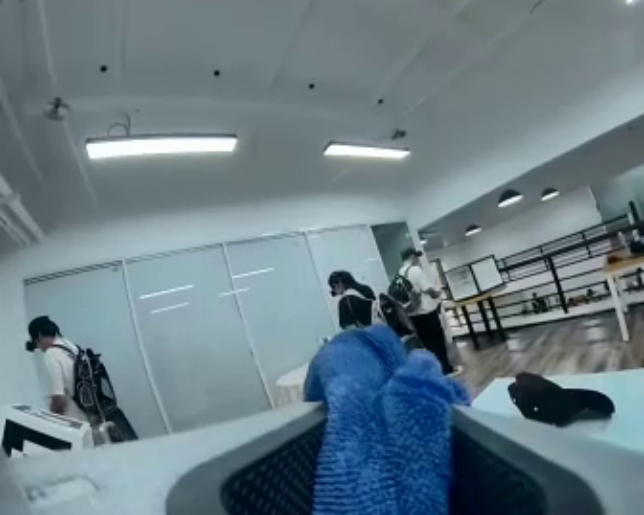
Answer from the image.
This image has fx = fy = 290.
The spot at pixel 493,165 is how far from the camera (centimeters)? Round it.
367 centimeters from the camera.
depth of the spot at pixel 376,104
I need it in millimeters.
3735 millimeters or so.
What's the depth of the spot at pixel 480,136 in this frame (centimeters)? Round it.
Close to 374 centimeters.
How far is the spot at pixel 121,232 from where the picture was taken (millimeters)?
The camera is 3000 millimeters from the spot at pixel 121,232.
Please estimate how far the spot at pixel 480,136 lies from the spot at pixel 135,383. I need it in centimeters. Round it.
538 centimeters or so.
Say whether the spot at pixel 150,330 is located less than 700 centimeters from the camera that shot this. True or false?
true
